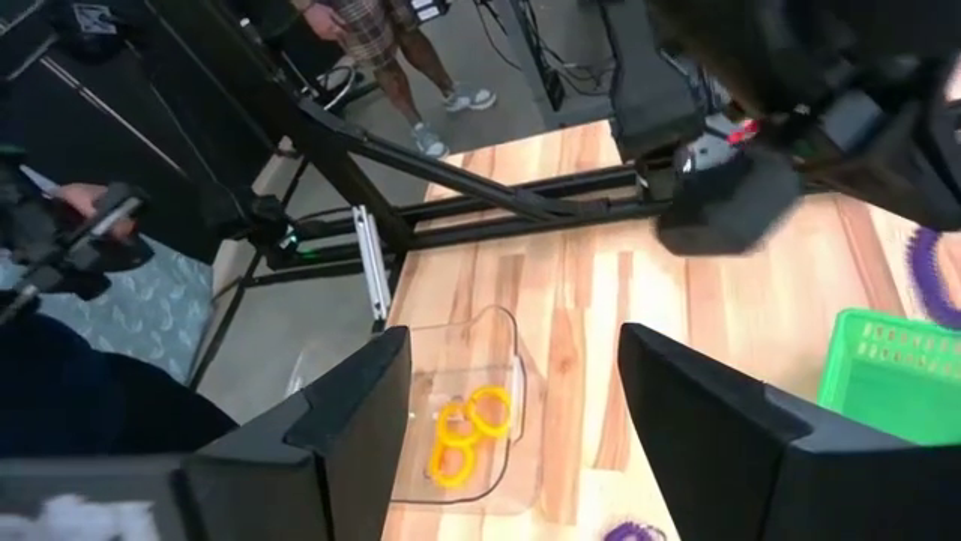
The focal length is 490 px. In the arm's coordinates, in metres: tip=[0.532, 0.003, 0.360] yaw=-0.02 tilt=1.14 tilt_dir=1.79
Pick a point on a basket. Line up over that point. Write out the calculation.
Basket: at (892, 373)
Where the gripper would land: below the image
Error right in the image ≈ 0.166 m
Error up in the image ≈ 0.129 m
Image right, in the arm's axes = (cos(yaw), sin(yaw)) = (cos(-0.02), sin(-0.02)) = (1.000, -0.020)
Image up, in the arm's axes = (-sin(yaw), cos(yaw)) = (0.020, 1.000)
Move = error right × image right + error up × image up = 0.166 × (1.000, -0.020) + 0.129 × (0.020, 1.000) = (0.169, 0.126) m
New position = tip + move = (0.532, 0.003) + (0.169, 0.126) = (0.701, 0.129) m
Distance to move = √(0.169² + 0.126²) = 0.211 m
Lined up already (within 0.02 m)? 0.211 ≥ 0.02, so no
